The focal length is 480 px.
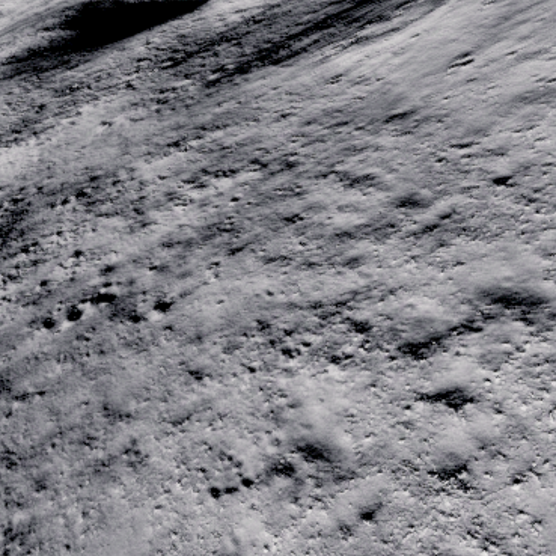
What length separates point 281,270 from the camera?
1207cm

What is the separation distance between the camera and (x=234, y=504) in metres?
8.57

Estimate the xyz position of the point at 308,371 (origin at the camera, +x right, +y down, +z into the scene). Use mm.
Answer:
(633, 1732, 9423)

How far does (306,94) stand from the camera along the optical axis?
19.7 meters

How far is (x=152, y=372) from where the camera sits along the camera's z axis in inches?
484

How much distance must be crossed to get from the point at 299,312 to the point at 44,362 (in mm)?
8681

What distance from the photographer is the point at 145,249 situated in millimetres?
17327

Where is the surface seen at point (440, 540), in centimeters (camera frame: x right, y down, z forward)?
(212, 332, 629)

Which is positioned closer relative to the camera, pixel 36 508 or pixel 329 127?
pixel 36 508

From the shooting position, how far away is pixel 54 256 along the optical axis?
20984mm

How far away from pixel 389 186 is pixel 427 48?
23.5 ft

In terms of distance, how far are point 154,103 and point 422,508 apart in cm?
3293

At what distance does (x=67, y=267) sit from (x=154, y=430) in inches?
425

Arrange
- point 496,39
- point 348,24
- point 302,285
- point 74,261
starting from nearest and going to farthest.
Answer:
point 302,285
point 496,39
point 74,261
point 348,24

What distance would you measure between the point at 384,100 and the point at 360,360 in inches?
383

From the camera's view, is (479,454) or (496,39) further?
(496,39)

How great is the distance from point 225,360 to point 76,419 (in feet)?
13.8

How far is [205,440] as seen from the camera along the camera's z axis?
9.86 metres

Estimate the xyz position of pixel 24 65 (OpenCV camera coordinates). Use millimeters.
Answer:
(-36275, -31378, 73594)

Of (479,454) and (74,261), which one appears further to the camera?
(74,261)

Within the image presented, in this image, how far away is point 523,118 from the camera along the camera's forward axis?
10.1 metres

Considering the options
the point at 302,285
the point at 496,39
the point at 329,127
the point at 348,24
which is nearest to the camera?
the point at 302,285

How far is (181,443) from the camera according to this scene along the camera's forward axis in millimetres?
10200
